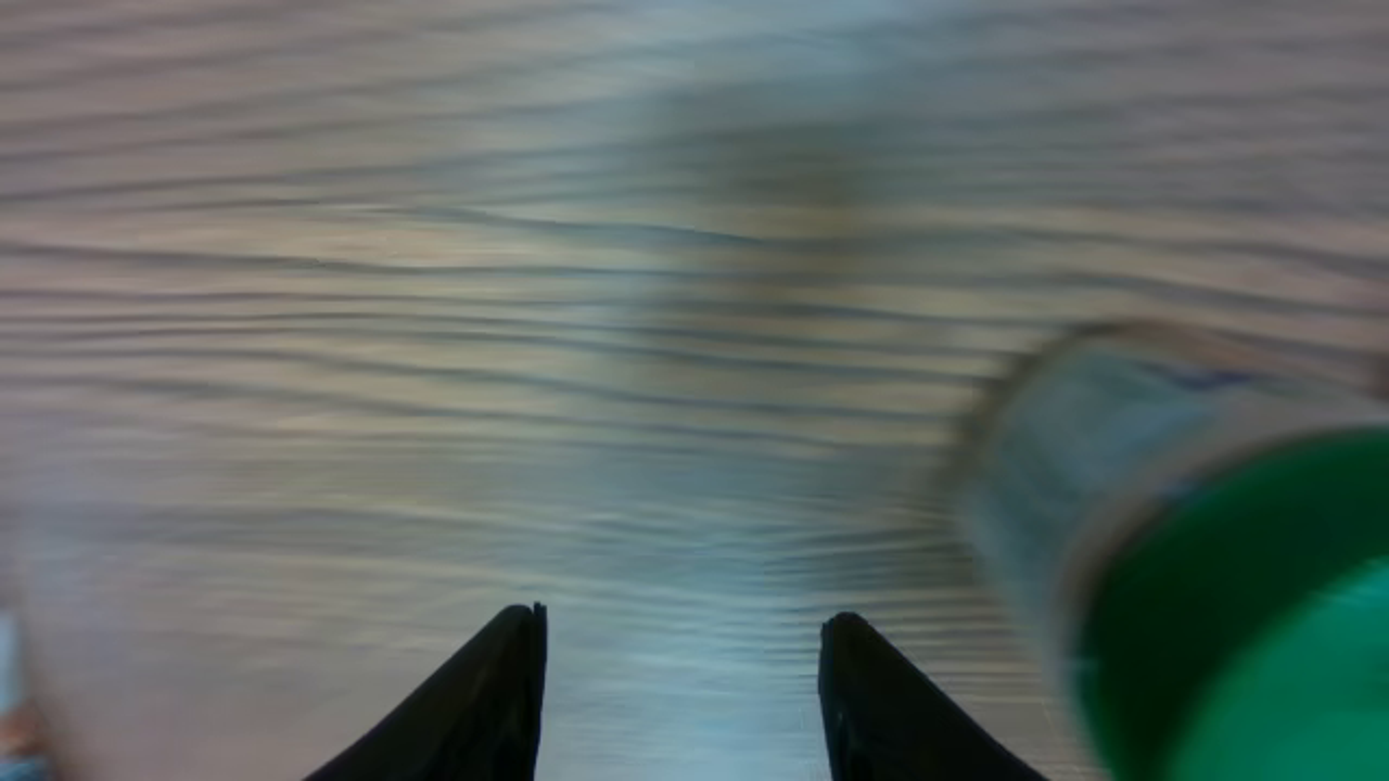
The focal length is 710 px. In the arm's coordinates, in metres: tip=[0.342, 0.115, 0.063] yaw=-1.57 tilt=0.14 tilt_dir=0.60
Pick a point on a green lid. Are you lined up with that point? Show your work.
Green lid: at (1207, 727)
Going straight down, the gripper lands at: (713, 451)
Offset right in the picture ≈ 0.062 m
Offset up in the picture ≈ 0.000 m
Picture right, in the arm's axes = (cos(yaw), sin(yaw)) = (cos(-1.57), sin(-1.57)) = (0.001, -1.000)
Picture up, in the arm's axes = (-sin(yaw), cos(yaw)) = (1.000, 0.001)
Move = offset right × picture right + offset up × picture up = 0.062 × (0.001, -1.000) + 0.000 × (1.000, 0.001) = (0.000, -0.062) m
Goal = tip + move = (0.342, 0.115) + (0.000, -0.062) = (0.342, 0.053) m
Distance to move = √(0.000² + (-0.062)²) = 0.062 m
Lined up (within 0.02 m)? 0.062 ≥ 0.02, so no
